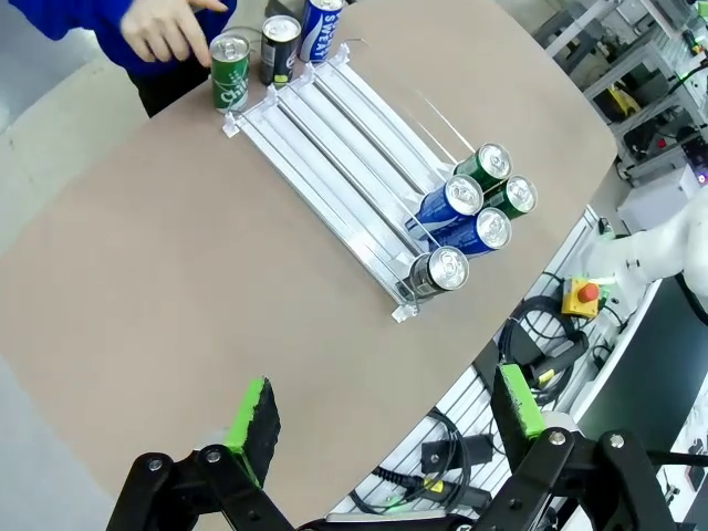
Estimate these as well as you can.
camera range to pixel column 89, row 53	1346 mm
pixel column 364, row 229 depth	565 mm
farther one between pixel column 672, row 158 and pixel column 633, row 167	pixel column 633, row 167
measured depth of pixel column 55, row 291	447 mm
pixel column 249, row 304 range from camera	515 mm
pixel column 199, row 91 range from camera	544 mm
